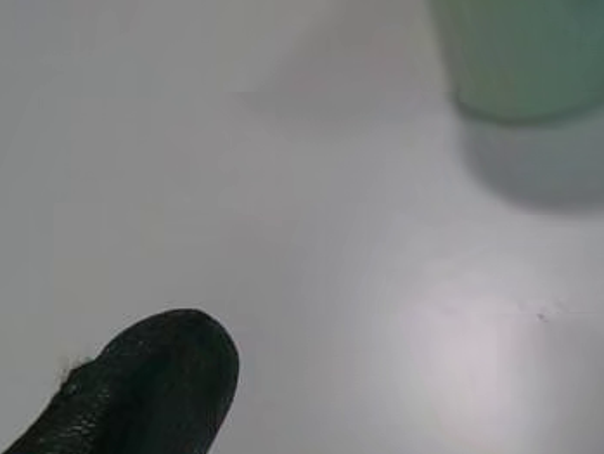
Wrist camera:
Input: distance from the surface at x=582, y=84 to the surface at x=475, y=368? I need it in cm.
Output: 11.2cm
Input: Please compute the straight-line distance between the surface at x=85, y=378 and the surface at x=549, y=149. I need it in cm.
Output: 19.3cm
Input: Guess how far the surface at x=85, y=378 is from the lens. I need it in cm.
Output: 7.8cm
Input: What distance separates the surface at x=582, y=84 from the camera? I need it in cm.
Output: 24.2cm
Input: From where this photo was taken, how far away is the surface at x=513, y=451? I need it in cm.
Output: 17.9cm
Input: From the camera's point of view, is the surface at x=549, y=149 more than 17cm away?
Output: yes
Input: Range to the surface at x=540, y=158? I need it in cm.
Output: 23.2cm
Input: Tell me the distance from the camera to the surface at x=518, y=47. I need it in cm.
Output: 23.4cm
